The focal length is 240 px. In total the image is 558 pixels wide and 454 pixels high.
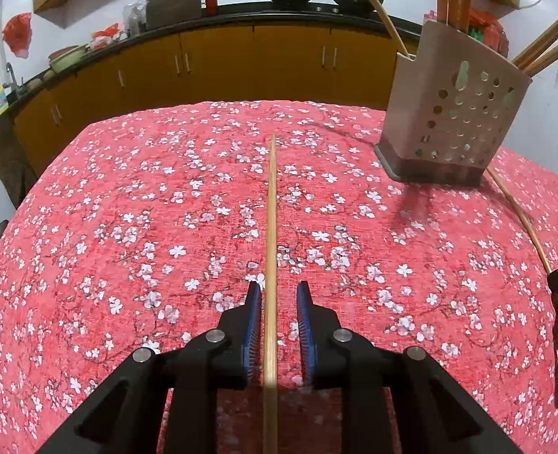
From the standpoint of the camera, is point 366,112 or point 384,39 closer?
point 366,112

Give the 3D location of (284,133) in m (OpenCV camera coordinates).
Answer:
(0.005, -0.098, 0.240)

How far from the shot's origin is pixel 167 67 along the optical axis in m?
0.993

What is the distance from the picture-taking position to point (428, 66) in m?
0.116

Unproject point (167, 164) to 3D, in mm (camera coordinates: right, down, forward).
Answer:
(-105, -59, 207)

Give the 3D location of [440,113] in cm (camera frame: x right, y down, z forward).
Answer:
(12.5, -8.8, 14.3)

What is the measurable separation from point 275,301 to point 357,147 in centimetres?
17.7

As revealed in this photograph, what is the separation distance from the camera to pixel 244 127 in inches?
9.76

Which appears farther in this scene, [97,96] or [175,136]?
[97,96]

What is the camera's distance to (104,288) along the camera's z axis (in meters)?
0.125

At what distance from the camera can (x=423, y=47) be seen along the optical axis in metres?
0.110

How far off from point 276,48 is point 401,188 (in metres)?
1.161

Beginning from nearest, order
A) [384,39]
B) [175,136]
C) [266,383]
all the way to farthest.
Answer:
1. [266,383]
2. [175,136]
3. [384,39]

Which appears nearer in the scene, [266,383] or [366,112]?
[266,383]

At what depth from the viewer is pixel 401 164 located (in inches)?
7.36

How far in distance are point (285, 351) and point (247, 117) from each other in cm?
24.8

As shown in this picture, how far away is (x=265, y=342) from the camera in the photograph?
0.356ft

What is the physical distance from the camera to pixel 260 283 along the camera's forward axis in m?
0.134

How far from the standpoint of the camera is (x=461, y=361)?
96 mm

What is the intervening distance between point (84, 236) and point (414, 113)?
0.279 m

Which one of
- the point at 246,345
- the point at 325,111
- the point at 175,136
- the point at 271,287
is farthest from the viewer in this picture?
the point at 325,111

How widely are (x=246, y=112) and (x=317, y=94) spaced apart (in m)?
1.100

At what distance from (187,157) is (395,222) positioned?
0.190 m
